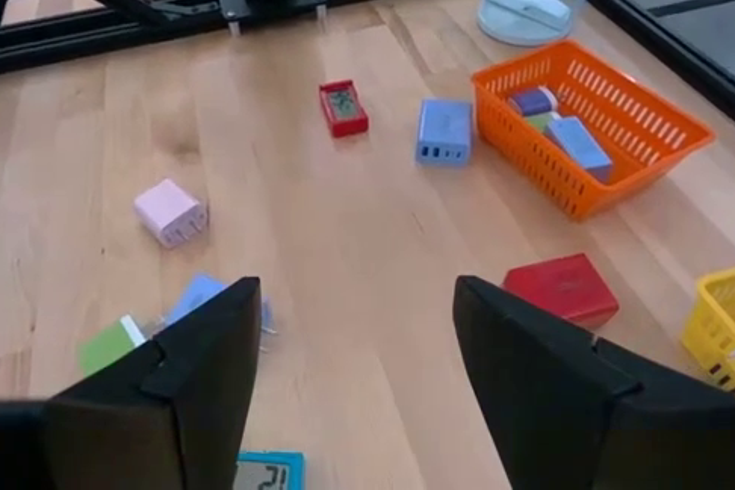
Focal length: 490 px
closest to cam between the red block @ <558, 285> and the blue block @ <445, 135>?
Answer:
the red block
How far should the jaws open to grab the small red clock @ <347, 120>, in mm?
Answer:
36 millimeters
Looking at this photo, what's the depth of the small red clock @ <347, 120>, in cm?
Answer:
45.6 centimeters
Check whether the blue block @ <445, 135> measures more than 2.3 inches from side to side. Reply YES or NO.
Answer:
NO
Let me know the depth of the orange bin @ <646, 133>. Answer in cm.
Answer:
40.1 centimeters
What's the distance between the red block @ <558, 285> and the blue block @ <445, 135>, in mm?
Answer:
157 millimeters
